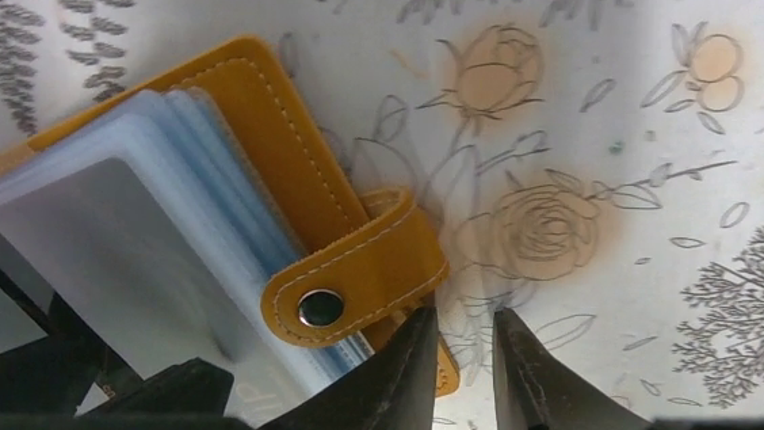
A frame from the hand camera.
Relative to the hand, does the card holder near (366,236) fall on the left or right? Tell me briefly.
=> Compared with the jaws, the card holder near (366,236) is off to the left.
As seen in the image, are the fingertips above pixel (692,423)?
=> Yes.
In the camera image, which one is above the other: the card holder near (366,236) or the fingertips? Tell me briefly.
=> In the camera image, the card holder near (366,236) is above the fingertips.
